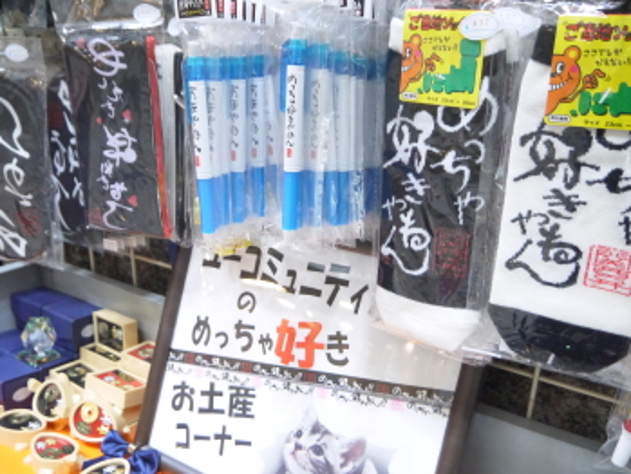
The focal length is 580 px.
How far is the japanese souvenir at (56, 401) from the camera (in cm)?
67.6
